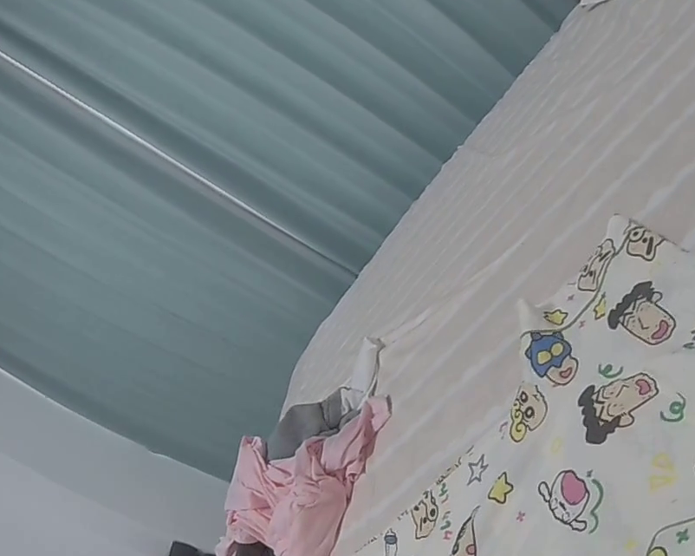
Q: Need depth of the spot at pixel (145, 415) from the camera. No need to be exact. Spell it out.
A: eight feet
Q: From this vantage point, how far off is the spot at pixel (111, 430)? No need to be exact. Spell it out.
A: eight feet
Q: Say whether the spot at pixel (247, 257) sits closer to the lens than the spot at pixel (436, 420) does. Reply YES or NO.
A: NO
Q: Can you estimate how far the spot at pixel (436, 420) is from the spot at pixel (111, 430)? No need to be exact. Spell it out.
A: nine feet
